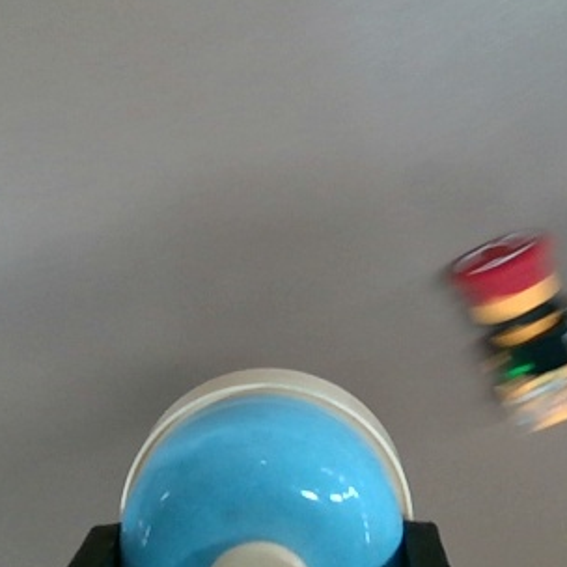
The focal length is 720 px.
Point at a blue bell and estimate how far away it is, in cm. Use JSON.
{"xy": [263, 530], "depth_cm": 13.0}
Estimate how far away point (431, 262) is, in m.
0.316
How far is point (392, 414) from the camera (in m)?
0.334
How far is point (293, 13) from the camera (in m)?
0.295
